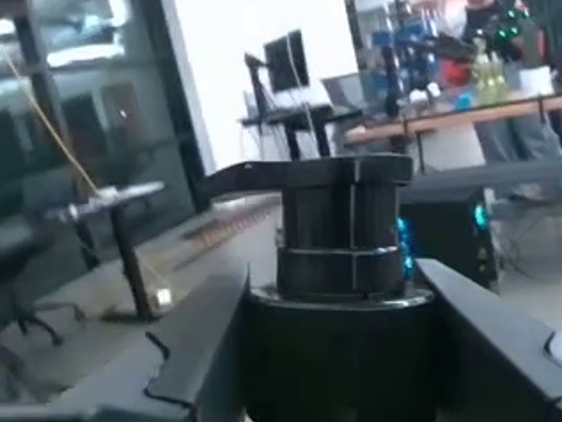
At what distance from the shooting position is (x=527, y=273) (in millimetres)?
2860

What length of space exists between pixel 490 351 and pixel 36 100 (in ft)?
14.591

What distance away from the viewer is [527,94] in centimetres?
266.7

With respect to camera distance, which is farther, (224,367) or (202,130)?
(202,130)

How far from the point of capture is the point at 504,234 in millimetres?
2984

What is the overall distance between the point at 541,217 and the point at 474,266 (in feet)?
2.060

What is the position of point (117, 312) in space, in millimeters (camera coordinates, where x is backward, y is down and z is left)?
(-3573, 624, 1005)

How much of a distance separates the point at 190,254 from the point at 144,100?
58.01 inches

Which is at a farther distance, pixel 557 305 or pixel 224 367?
pixel 557 305

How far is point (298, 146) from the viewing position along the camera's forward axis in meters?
4.009

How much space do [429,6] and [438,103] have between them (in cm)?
106.6

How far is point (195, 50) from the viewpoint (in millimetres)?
5143

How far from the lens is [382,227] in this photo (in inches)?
3.36

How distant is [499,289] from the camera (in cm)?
276.4

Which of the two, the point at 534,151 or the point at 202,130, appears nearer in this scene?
the point at 534,151

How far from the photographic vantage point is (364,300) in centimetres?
8.4

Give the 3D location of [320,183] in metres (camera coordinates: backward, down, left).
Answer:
(-0.083, -0.004, -0.006)

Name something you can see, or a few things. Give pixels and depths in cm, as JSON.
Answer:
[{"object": "dark collar", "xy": [346, 378], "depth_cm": 8.2}]
